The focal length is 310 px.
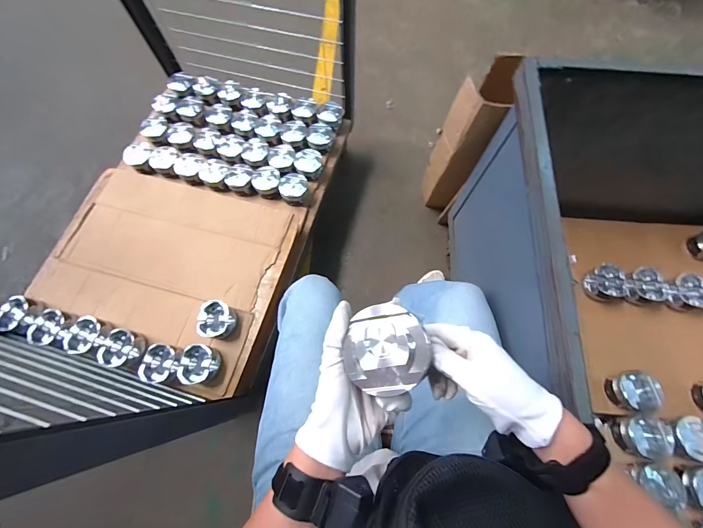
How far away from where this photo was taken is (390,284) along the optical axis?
1130mm

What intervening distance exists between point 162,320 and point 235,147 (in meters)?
0.570

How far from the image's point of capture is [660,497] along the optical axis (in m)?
0.599

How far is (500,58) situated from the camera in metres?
0.611

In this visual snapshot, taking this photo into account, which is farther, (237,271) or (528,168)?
(237,271)

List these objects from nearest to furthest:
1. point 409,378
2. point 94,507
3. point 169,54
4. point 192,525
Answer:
point 409,378 → point 94,507 → point 192,525 → point 169,54

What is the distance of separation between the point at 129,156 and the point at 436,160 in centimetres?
96.5

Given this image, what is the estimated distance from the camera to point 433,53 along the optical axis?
1380 millimetres

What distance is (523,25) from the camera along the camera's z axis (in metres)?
1.443

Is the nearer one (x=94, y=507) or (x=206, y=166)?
(x=94, y=507)

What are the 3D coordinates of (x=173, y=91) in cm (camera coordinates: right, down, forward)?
(-61.5, -59.3, 108.2)

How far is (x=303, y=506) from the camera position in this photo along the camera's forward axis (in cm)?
28.0

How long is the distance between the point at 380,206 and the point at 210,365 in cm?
79.1

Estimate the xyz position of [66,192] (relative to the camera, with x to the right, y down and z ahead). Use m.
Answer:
(-1.308, -0.326, 1.438)

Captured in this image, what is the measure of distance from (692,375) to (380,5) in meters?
1.679

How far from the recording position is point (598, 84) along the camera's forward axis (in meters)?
0.547

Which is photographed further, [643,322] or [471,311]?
[643,322]

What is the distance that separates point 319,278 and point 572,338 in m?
0.413

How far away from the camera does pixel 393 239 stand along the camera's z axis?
118.5cm

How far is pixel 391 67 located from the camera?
1.392m

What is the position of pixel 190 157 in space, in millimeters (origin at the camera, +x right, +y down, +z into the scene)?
(-516, -339, 1004)

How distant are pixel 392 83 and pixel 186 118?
85.9 cm

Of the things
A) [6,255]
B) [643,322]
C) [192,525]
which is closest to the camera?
[643,322]
